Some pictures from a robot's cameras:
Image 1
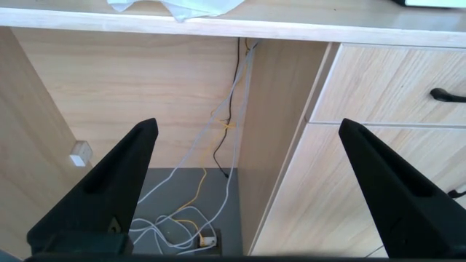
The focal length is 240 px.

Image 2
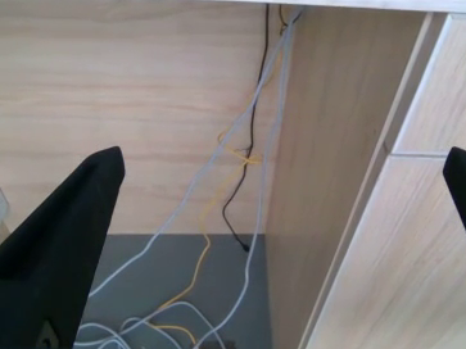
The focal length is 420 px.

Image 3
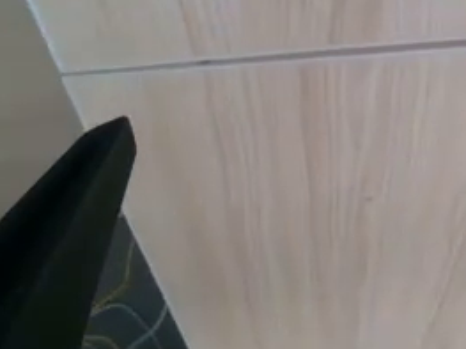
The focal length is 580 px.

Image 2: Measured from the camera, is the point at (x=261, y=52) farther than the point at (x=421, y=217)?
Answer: yes
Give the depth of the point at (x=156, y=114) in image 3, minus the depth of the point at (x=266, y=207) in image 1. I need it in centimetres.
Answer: -12.1 cm
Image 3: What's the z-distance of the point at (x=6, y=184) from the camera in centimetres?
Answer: 121.3 cm
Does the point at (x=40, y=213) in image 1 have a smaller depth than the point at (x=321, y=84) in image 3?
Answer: no
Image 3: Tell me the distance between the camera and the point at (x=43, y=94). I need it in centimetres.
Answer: 103.3 cm
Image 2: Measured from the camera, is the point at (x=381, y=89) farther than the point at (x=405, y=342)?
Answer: no
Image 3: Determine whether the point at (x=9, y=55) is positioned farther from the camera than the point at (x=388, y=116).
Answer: yes
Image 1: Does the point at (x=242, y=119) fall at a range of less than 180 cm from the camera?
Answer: yes
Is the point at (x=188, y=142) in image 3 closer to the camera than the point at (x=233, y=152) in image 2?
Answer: yes
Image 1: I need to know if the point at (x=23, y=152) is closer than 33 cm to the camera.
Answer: no
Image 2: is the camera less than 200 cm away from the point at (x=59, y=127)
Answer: yes
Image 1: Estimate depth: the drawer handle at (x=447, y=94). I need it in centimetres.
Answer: 34.3 cm
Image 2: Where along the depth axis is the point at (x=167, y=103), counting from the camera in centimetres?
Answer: 89.5 cm
